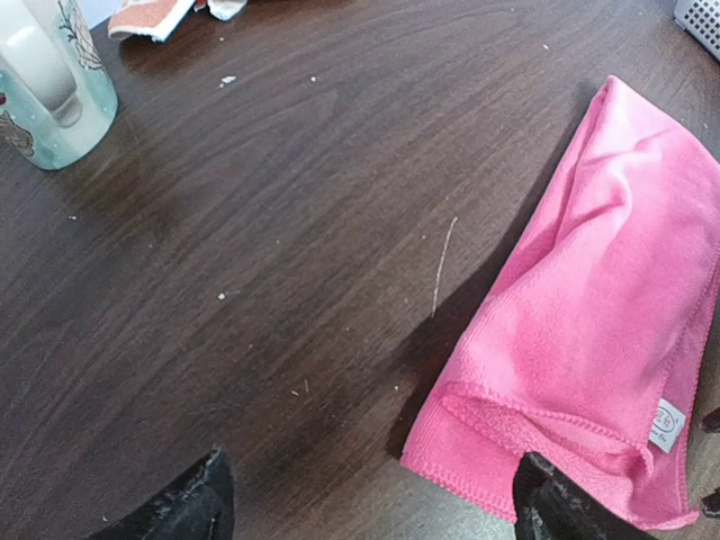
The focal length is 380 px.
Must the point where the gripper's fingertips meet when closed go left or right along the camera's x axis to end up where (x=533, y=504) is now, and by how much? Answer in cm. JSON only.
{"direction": "right", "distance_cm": 4.0}

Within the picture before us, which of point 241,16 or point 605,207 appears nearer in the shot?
point 605,207

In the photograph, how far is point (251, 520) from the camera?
5.49 inches

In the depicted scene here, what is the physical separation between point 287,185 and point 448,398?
0.424ft

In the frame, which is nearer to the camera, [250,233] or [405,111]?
[250,233]

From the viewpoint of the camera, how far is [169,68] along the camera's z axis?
20.7 cm

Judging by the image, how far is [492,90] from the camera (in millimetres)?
226

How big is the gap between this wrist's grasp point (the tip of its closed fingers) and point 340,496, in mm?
70

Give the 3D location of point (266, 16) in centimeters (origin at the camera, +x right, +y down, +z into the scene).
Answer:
(-7.8, -19.9, 22.9)

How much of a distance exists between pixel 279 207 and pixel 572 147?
7.14 inches

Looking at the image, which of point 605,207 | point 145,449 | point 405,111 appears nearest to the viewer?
point 145,449

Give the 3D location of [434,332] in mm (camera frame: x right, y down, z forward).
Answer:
(30, 24, 173)

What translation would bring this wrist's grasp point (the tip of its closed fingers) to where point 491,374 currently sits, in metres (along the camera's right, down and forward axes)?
(0.047, -0.016, 0.049)

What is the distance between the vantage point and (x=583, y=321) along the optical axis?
159 mm

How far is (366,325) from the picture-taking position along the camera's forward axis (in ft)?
0.561

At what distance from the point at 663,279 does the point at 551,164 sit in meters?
0.099

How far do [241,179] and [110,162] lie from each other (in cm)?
8.9

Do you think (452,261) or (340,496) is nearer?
(340,496)

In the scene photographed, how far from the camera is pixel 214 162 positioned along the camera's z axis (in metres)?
0.188

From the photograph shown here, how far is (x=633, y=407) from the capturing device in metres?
0.152

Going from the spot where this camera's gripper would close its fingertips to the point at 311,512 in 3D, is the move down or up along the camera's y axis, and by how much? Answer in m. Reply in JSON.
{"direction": "down", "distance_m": 0.048}

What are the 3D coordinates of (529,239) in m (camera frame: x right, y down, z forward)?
(0.081, -0.021, 0.179)

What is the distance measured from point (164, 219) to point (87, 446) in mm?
123

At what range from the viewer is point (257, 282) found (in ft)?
0.563

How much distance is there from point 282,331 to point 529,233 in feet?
0.427

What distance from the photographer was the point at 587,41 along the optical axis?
26.9cm

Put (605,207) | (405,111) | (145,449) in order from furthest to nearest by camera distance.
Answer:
(405,111) → (605,207) → (145,449)
